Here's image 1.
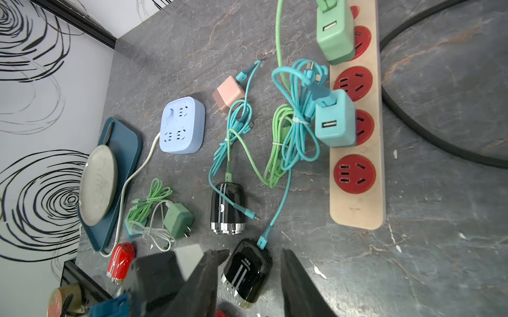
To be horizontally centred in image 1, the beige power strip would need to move left.
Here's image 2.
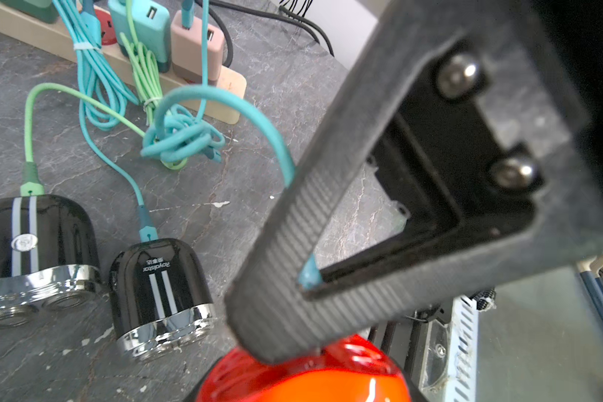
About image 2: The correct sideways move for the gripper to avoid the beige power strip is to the right.
